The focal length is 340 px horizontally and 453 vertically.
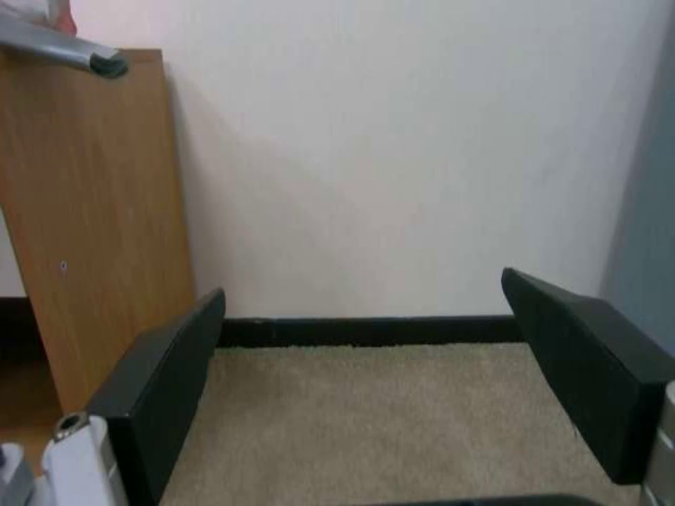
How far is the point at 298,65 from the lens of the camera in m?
0.565

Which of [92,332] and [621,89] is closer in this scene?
[92,332]

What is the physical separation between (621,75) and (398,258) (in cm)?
44.9

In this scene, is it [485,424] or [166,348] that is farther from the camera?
[485,424]

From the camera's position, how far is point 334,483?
20.02 inches

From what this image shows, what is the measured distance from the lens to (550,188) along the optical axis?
0.641 metres

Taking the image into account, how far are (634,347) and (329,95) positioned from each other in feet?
1.818

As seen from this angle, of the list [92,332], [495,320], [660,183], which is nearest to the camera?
[92,332]

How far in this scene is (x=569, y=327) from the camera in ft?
0.298

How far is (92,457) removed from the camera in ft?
0.208

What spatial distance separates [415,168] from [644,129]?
408 millimetres

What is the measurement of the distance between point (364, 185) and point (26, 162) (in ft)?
1.525

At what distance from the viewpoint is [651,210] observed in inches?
22.78

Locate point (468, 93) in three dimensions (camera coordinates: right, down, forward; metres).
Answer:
(0.223, -0.208, 0.585)

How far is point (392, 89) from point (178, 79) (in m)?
0.360

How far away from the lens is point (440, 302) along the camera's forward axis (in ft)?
2.334

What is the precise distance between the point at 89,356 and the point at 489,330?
2.298 ft

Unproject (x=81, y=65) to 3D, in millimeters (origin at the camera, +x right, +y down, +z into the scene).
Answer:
(-217, -119, 284)

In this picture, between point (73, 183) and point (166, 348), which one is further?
point (73, 183)

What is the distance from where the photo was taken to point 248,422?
1.939 ft

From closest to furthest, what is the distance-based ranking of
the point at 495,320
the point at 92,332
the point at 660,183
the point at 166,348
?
1. the point at 166,348
2. the point at 92,332
3. the point at 660,183
4. the point at 495,320

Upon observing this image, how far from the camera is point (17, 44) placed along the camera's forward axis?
10.87 inches

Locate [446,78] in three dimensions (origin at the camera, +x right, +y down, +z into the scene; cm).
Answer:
(18.2, -22.4, 57.7)
